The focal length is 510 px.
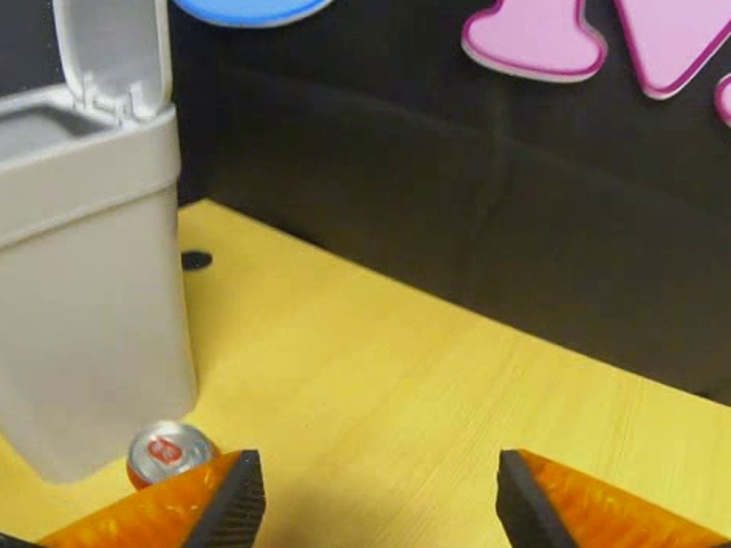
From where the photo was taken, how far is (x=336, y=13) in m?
0.465

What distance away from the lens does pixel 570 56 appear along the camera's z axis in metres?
0.379

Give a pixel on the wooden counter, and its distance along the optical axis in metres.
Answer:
(457, 381), 0.565 metres

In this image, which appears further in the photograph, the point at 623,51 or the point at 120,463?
the point at 120,463

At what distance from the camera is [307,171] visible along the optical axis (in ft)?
2.195

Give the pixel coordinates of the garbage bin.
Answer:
(47,290)

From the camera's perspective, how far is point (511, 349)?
61.6 centimetres

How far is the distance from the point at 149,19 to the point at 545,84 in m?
0.351

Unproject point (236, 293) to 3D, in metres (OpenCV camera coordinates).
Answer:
(-0.182, 0.032, 0.677)

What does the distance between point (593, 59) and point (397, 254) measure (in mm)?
402

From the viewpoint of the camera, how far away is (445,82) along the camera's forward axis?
1.534 feet

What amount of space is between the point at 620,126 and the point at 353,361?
1.369 ft

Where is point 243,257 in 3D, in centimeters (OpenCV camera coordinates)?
(-18.8, -2.8, 74.7)

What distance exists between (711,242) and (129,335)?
550mm

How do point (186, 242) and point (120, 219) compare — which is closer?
point (120, 219)

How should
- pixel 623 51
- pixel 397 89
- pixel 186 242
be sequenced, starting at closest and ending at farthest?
pixel 623 51 → pixel 397 89 → pixel 186 242

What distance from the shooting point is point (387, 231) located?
0.666 metres

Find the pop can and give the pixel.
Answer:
(171, 451)

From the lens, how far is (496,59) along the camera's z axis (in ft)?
1.376

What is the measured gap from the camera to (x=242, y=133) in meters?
0.684
